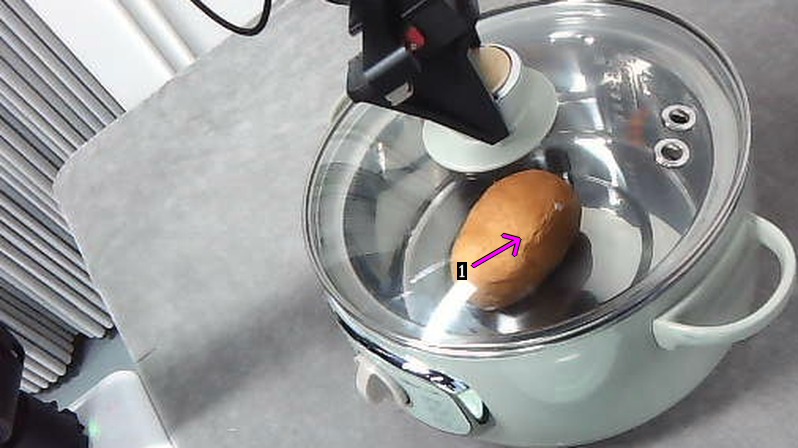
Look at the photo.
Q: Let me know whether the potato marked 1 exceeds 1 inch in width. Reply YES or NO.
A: YES
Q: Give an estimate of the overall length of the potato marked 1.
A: About 3.2 inches
